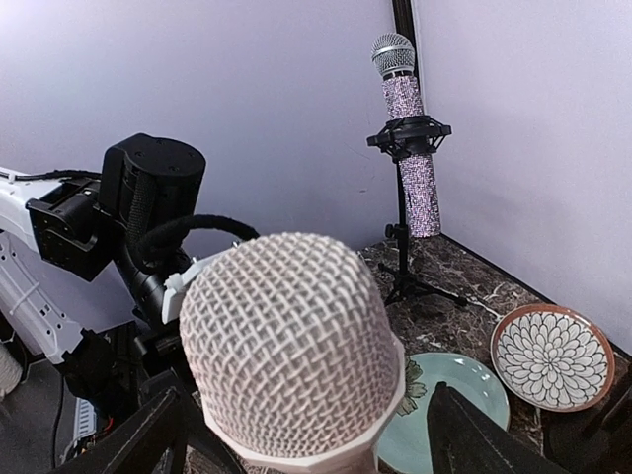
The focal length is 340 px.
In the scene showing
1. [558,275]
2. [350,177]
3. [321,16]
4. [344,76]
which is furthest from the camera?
[350,177]

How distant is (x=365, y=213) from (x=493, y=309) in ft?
1.23

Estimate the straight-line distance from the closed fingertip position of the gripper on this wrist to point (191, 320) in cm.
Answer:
5.2

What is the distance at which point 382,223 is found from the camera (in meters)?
0.82

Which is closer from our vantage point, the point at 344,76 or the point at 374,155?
the point at 344,76

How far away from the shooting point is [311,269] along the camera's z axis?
63mm

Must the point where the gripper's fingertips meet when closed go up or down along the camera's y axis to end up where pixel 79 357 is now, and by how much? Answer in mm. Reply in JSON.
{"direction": "down", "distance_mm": 111}

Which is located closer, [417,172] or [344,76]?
[417,172]

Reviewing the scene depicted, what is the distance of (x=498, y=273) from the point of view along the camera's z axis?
599mm

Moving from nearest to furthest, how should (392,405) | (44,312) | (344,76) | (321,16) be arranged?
(392,405) → (44,312) → (321,16) → (344,76)

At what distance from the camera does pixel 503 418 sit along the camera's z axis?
33.3 cm

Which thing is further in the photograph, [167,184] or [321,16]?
[321,16]

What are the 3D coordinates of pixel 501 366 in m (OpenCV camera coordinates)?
(0.275, 0.183, 0.402)

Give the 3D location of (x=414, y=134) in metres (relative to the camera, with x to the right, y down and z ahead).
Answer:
(0.111, -0.107, 0.328)

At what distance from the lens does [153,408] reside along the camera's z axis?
0.08 meters

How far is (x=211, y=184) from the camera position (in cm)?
61.3

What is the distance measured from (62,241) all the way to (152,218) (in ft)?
0.30

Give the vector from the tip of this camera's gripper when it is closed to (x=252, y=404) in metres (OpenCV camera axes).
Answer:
(-0.010, -0.021, -0.037)

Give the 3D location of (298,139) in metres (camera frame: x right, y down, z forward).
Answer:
(-0.016, -0.194, 0.651)

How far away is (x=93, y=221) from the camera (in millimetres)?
229

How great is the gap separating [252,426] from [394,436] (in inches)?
15.36

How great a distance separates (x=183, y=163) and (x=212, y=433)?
16.6 cm

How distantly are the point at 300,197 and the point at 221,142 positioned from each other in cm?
20.2

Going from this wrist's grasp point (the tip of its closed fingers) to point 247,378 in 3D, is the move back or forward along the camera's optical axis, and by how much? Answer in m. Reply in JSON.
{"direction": "back", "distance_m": 0.037}

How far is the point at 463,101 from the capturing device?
0.58 m

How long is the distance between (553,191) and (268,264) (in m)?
0.58

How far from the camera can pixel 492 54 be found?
1.550 ft
